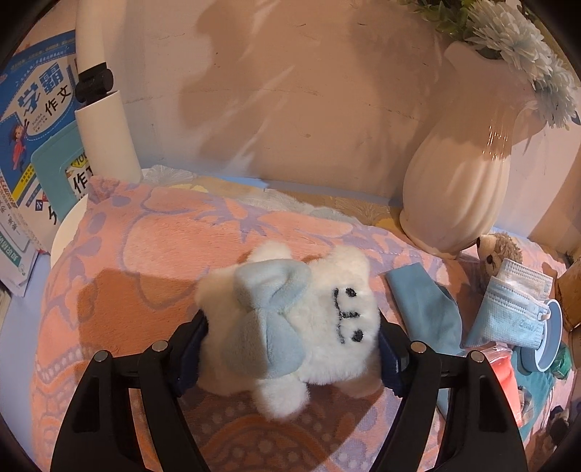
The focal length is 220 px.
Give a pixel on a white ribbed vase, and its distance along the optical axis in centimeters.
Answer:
[458, 189], 11.7 centimeters

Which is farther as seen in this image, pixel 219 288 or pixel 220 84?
pixel 220 84

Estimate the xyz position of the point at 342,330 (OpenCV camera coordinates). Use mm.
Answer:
(22, 34, 81)

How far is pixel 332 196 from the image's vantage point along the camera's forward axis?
0.700ft

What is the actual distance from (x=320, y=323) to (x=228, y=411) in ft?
0.209

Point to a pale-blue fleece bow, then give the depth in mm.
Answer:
(275,345), 74 mm

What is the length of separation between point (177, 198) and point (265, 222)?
0.238 feet

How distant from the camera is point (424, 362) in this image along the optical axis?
6.2cm

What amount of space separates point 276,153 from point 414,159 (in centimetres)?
12.7

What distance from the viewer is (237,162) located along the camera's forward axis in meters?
0.217

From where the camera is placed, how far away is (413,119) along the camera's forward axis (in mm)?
160

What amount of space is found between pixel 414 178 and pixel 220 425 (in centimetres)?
20.5

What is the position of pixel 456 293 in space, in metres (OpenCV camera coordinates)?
(0.133, 0.040, 0.135)

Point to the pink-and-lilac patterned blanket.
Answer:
(145,254)

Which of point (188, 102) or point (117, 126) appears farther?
point (188, 102)

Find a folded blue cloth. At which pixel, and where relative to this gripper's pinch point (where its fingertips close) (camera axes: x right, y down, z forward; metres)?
(425, 312), offset (0.087, 0.010, -0.014)

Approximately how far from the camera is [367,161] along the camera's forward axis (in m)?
0.200

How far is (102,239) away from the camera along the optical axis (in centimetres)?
11.7

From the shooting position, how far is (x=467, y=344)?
0.100 metres

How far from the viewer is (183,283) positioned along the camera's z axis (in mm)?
117

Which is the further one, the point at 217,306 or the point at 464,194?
the point at 464,194
